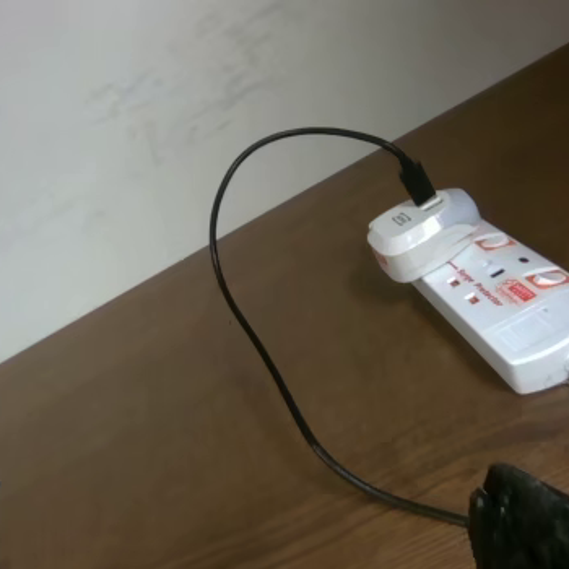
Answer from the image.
the plug at [415, 171] forward offset from the jaw tips along the approach axis (centimetres): 28.1
the plug at [415, 171] left/right of gripper: right
the socket at [516, 299] sideways distance from gripper (centimetres; count right as positive): 16.2
the socket at [516, 299] forward separation from the gripper tips along the approach axis (centimetres): 20.2
